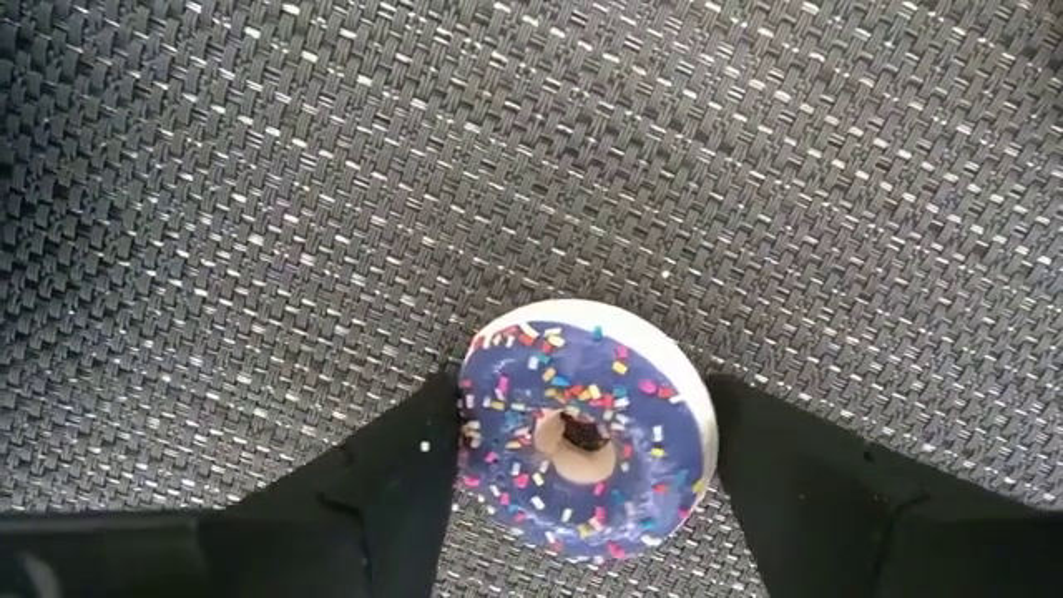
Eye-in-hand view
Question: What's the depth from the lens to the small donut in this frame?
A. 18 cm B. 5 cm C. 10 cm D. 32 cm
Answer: C

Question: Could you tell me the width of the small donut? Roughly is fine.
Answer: 4 cm

